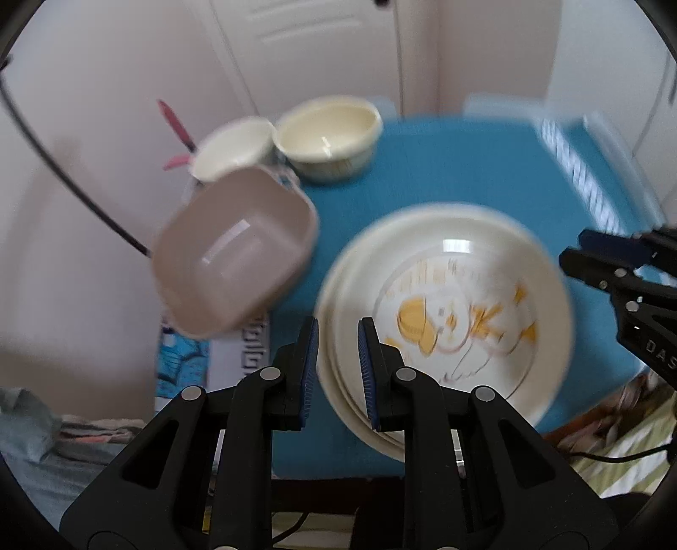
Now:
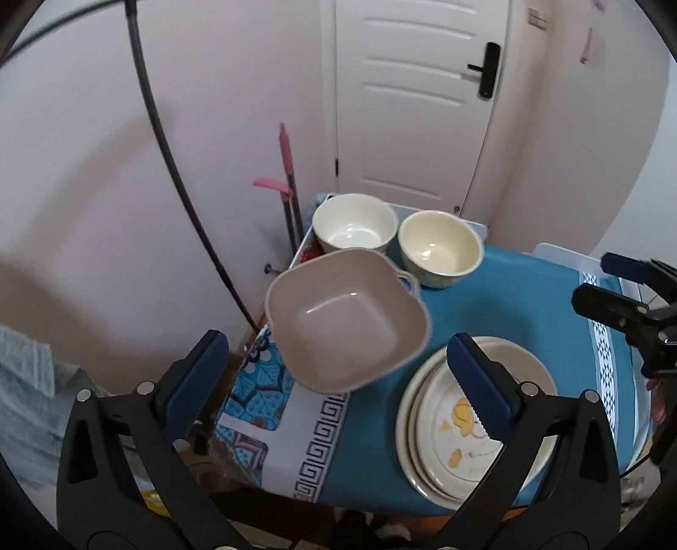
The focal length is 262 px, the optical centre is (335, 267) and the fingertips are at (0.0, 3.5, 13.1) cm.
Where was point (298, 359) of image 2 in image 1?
[198, 314]
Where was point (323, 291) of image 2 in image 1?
[211, 232]
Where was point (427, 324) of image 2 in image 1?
[313, 212]
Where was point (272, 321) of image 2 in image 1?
[166, 289]
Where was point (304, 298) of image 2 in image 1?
[194, 249]
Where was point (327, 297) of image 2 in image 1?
[218, 236]
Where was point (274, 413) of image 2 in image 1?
[200, 380]
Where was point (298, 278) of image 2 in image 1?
[178, 230]
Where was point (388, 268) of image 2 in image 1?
[266, 176]
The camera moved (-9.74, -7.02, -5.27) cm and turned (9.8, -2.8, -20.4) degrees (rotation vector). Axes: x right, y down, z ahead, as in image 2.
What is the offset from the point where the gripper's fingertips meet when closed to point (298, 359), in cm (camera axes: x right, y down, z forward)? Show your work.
Same point in image 1: (198, 314)
Lens distortion: too large to triangulate
Depth ~ 29.0 cm
Right of the camera ~ -4.3 cm
Down from the camera ~ 10.8 cm
From the fingertips = (right, down, depth) - fingertips = (-4.3, 10.8, 29.0) - (0.0, 3.5, 13.1) = (-4.3, 7.3, 15.9) cm
Would closing now pinch that exact spot? no
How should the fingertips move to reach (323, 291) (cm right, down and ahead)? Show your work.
Same point in image 1: (211, 232)
Lens distortion: too large to triangulate
Depth ~ 34.6 cm
Right of the camera = (x - centre x) * depth / focal length = (323 - 335) * 34.6 / 262 = -1.6 cm
Down from the camera = (y - centre y) * depth / focal length = (291 - 267) * 34.6 / 262 = 3.2 cm
From the fingertips = (right, down, depth) - fingertips = (-1.6, 3.2, 34.6) - (0.0, 3.5, 13.1) = (-1.6, -0.3, 21.5) cm
Would closing now pinch that exact spot? no
